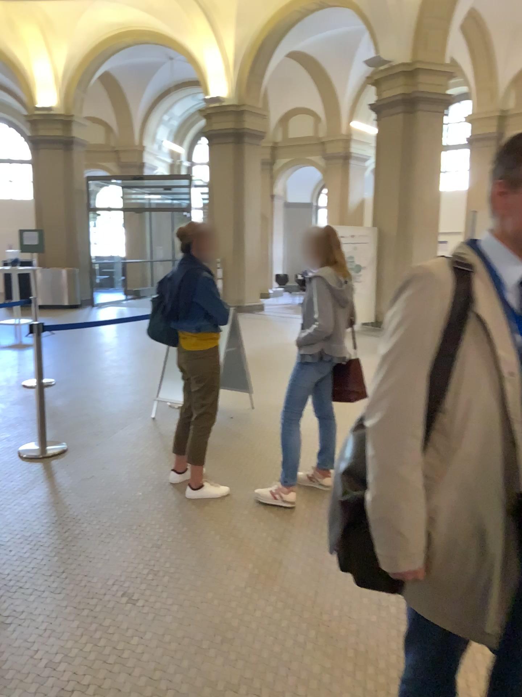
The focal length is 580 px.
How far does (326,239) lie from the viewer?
3334 millimetres

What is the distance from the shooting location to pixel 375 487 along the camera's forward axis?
119 centimetres

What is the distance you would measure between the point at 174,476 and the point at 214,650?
1705 millimetres

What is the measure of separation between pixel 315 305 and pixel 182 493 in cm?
141

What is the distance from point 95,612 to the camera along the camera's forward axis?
2424 millimetres

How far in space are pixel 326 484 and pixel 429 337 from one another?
105 inches

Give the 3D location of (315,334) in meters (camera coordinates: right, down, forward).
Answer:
(0.31, -0.07, 3.35)

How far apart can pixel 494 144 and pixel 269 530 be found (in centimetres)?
241

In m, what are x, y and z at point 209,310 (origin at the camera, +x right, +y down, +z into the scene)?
(-0.31, -0.21, 3.39)

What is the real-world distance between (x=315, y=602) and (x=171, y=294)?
1827mm

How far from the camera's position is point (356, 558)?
54.4 inches

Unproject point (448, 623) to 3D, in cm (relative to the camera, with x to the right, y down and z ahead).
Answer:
(40, 59, 125)

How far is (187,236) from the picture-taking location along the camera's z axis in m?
3.37

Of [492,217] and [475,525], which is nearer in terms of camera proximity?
[475,525]

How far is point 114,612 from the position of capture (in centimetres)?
242

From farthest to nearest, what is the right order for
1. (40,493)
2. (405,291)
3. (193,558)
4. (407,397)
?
(40,493) > (193,558) > (405,291) > (407,397)

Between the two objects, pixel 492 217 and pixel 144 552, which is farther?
pixel 144 552

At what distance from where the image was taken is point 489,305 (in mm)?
1205

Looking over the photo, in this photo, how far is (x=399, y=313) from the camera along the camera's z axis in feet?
4.14

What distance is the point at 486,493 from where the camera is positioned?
118 centimetres

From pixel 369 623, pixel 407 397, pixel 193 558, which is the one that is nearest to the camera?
pixel 407 397

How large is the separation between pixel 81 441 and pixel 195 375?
5.06 feet

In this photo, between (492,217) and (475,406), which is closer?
(475,406)
